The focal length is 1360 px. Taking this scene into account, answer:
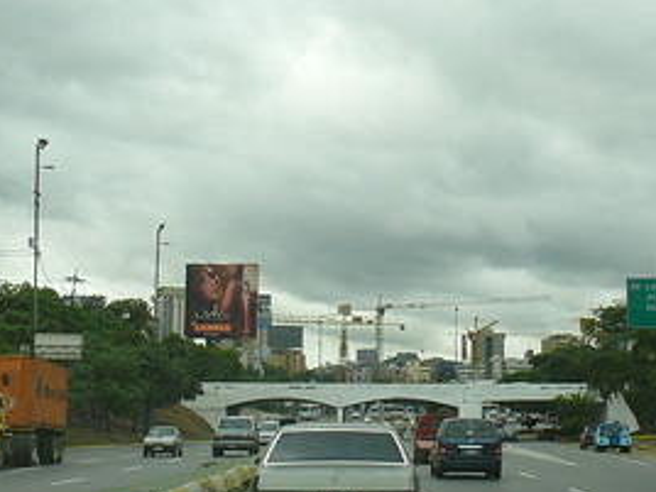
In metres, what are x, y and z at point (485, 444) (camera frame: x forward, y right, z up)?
(35.10, 4.10, -5.13)

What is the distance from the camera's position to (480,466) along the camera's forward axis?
35.1 meters

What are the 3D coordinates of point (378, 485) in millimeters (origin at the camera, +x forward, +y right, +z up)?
(14499, 542, -2539)

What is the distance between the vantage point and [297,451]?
15372 mm

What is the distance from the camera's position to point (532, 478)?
35248 millimetres

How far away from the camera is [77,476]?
122 ft

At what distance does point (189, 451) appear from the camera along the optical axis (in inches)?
2663

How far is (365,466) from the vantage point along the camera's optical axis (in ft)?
48.4

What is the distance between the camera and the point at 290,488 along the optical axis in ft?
47.5

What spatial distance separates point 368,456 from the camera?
15.3 m

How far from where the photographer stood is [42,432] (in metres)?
48.6

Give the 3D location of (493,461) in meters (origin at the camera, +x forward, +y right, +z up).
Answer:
(34.97, 4.27, -5.55)
